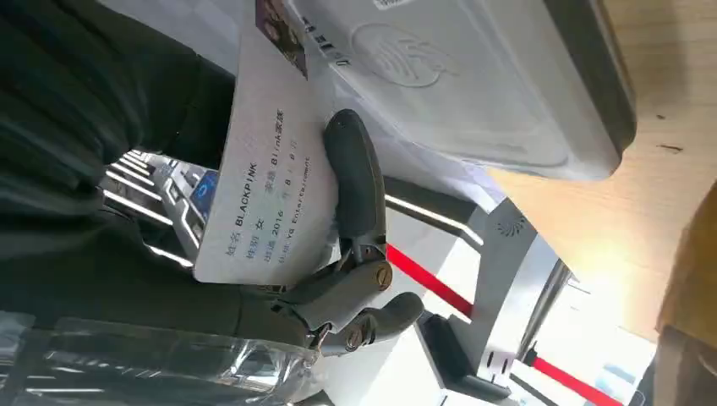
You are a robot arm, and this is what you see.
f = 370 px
(1) How far away does the spot at pixel (x=639, y=95) sit from the point where this was shot (m)?
Solution: 0.109
(2) The spot at pixel (x=695, y=288) or the spot at pixel (x=428, y=214): which one is farther away from the camera?
Solution: spot at pixel (x=428, y=214)
(3) What's the camera depth reading for the spot at pixel (x=440, y=218) (m)?
Solution: 3.187
(4) Need depth of the spot at pixel (x=450, y=110) from the camera. (Unit: m)
Solution: 0.118
(5) Estimate the true distance between the spot at pixel (x=410, y=359) and the spot at pixel (x=695, y=288). (Unit: m)
Solution: 3.264
(6) When you look at this picture and think about how far things are from the camera, which would you say is nearer, the spot at pixel (x=410, y=359) or the spot at pixel (x=692, y=342)?
Solution: spot at pixel (x=692, y=342)
(7) Calculate the distance from the spot at pixel (x=428, y=214) to the spot at pixel (x=440, y=218). (Unit: m)
Solution: 0.135
(8) From the spot at pixel (x=450, y=110), how far is the spot at pixel (x=639, y=95) (m)?
Solution: 0.056
